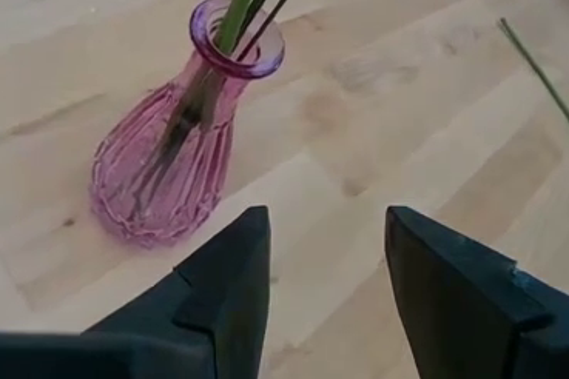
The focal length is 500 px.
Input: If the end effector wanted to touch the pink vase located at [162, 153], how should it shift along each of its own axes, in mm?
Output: left: 64 mm, down: 23 mm, forward: 113 mm
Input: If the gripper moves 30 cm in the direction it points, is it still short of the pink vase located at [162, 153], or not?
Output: nope
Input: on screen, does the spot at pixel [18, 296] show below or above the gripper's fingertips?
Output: below
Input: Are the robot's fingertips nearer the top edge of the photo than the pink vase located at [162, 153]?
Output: nope
